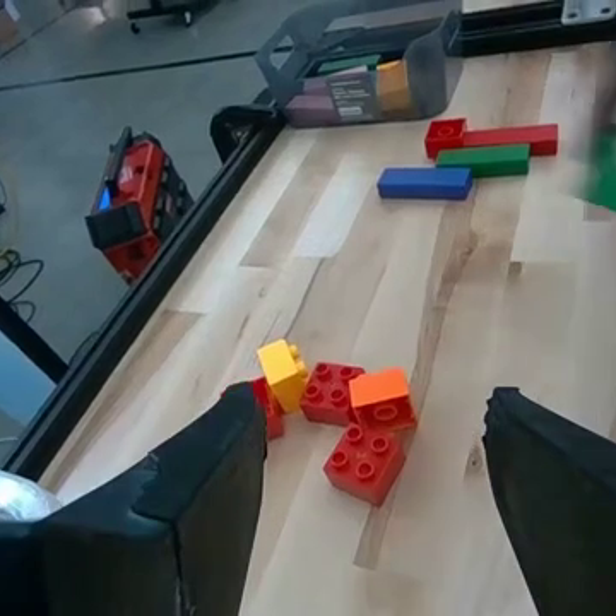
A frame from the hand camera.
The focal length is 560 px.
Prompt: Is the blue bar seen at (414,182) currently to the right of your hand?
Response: yes

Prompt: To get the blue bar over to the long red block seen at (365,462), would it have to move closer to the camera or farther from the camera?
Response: closer

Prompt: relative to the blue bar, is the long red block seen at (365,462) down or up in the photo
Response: down

